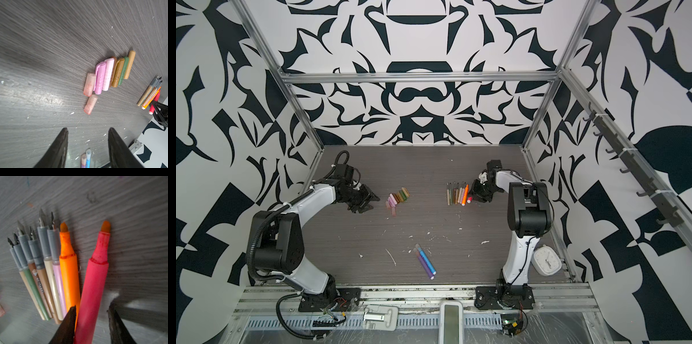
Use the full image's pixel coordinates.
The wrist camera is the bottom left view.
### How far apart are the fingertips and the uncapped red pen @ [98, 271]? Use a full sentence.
The gap between the jaw tips and the uncapped red pen @ [98, 271] is about 0.045m.

